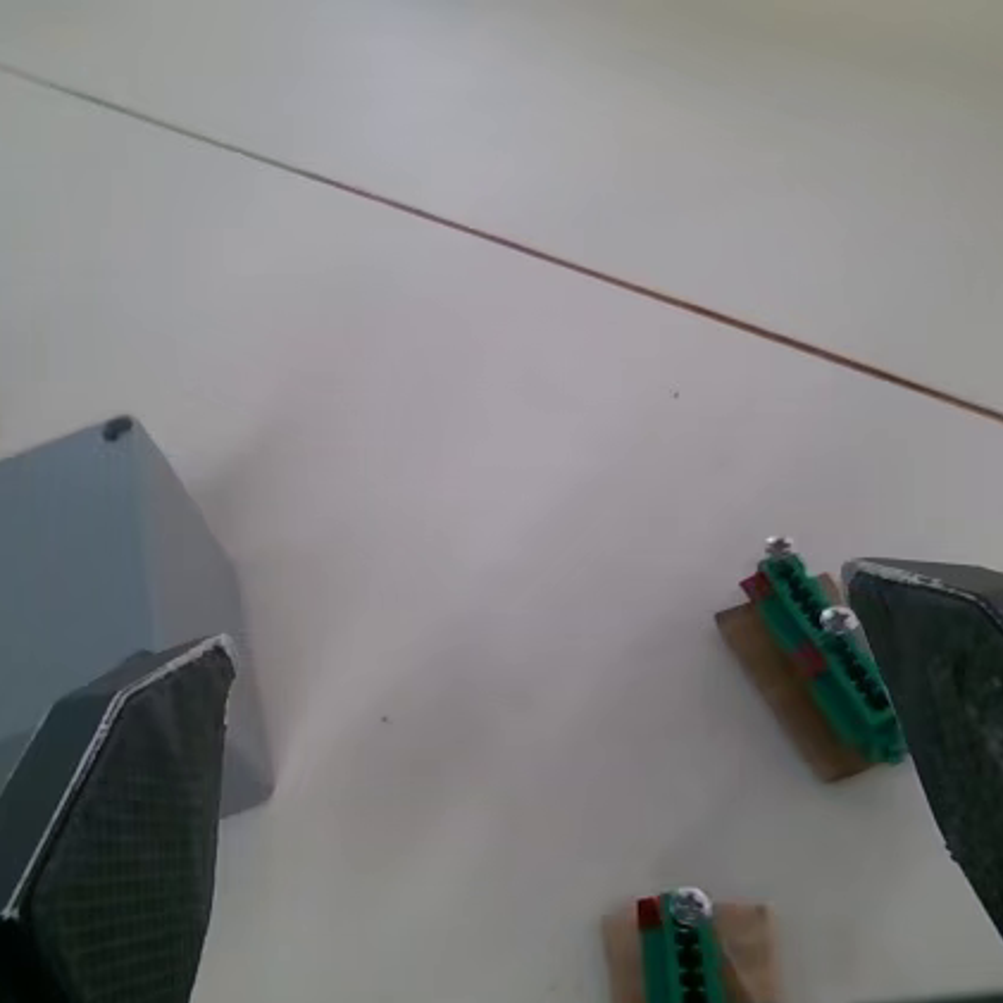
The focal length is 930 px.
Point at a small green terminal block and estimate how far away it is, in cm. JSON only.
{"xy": [677, 942], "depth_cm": 15.8}
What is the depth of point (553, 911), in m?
0.175
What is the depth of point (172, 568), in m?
0.180
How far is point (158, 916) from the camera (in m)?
0.076
